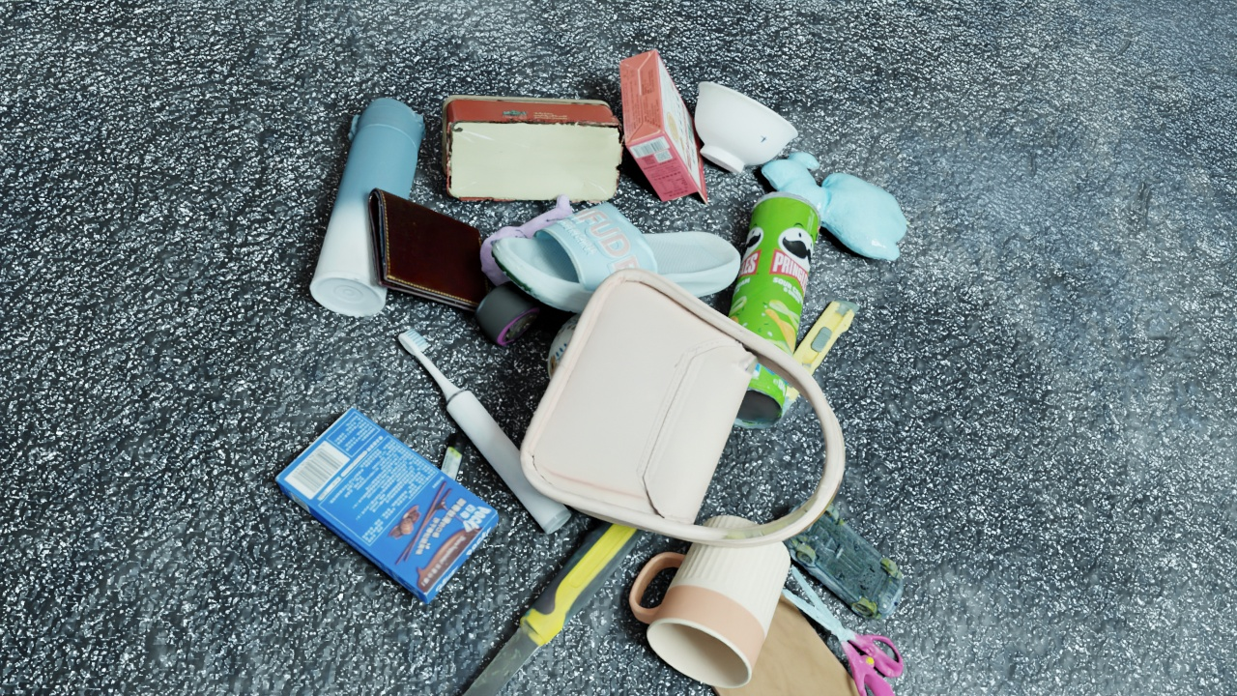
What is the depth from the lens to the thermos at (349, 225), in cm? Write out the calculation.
Edges: (392, 98), (342, 314)
True size parallel to the image plane ~ 20.5 cm
Apparent size = sqrt((392 - 342)**2 + (314 - 98)**2) = 222 px
Focal length ~ 890 px
Depth = focal length * true size / apparent size = 890 * 20.5 / 222 = 82.2 cm
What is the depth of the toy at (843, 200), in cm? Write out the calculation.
Edges: (765, 163), (899, 253)
True size parallel to the image plane ~ 17.4 cm
Apparent size = sqrt((899 - 765)**2 + (253 - 163)**2) = 161 px
Depth = focal length * true size / apparent size = 890 * 17.4 / 161 = 96.2 cm
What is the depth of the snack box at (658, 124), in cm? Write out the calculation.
Edges: (638, 53), (674, 198)
True size parallel to the image plane ~ 15.5 cm
Apparent size = sqrt((674 - 638)**2 + (198 - 53)**2) = 149 px
Depth = focal length * true size / apparent size = 890 * 15.5 / 149 = 92.6 cm
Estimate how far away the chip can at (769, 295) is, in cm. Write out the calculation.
Edges: (787, 192), (745, 427)
True size parallel to the image plane ~ 23.0 cm
Apparent size = sqrt((787 - 745)**2 + (427 - 192)**2) = 239 px
Depth = focal length * true size / apparent size = 890 * 23.0 / 239 = 85.6 cm
